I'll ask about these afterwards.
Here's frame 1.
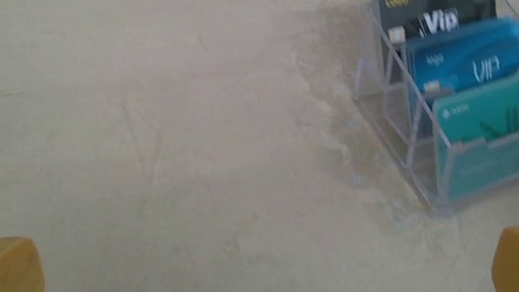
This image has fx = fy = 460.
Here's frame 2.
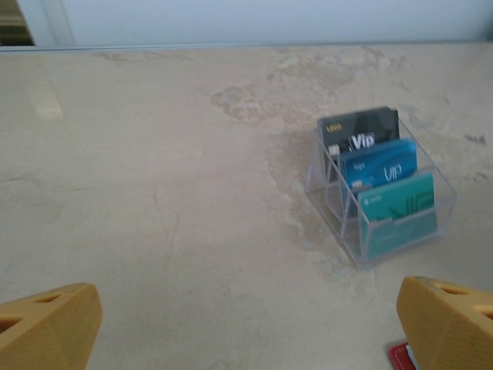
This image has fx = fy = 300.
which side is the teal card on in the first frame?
right
